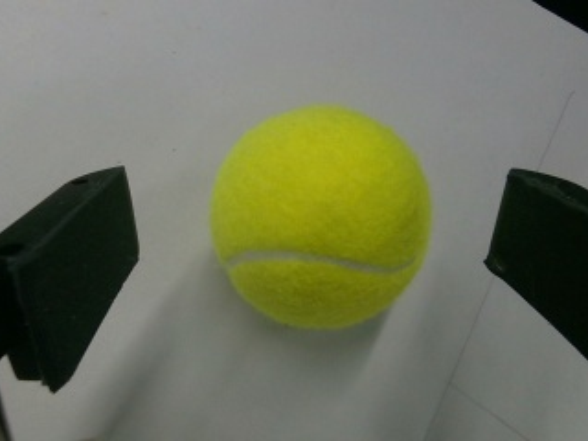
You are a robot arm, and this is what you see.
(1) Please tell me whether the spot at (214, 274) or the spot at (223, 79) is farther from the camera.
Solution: My answer is the spot at (223, 79).
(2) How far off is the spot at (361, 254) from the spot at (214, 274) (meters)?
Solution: That's roughly 0.07 meters.
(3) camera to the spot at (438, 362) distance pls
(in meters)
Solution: 0.15 meters.
